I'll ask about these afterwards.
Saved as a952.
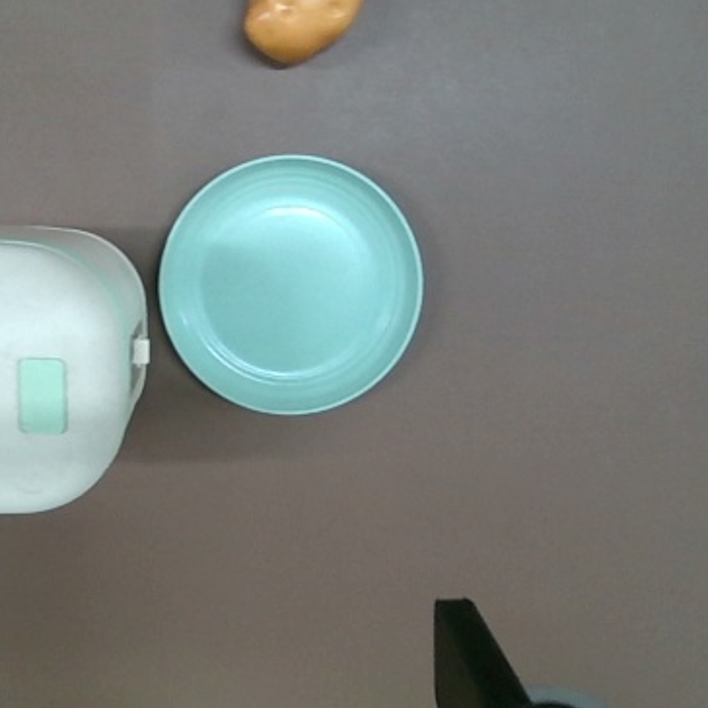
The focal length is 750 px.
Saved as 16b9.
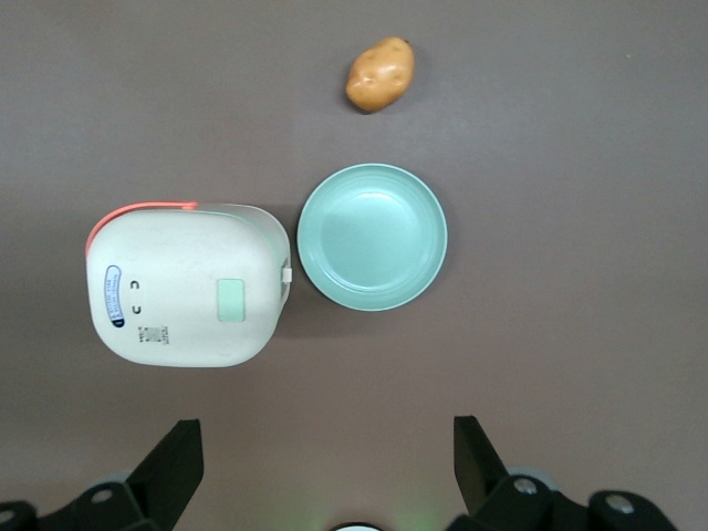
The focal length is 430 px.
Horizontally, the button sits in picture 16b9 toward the left.
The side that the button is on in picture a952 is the left.
